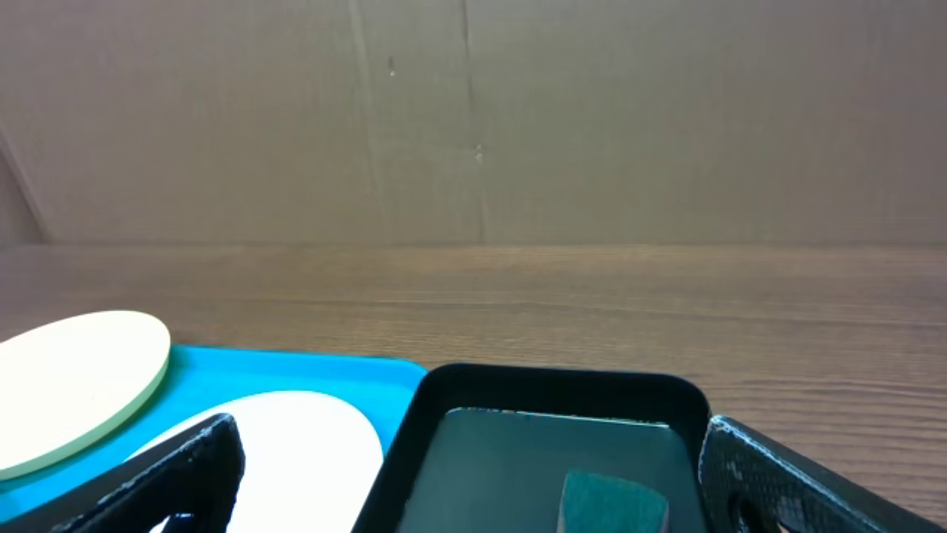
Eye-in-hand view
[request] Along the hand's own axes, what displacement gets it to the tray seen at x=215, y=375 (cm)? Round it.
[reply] Left 24 centimetres, down 20 centimetres and forward 28 centimetres.
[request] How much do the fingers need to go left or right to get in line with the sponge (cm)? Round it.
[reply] Right 7 centimetres.
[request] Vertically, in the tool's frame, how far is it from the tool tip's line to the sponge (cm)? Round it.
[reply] Down 15 centimetres.
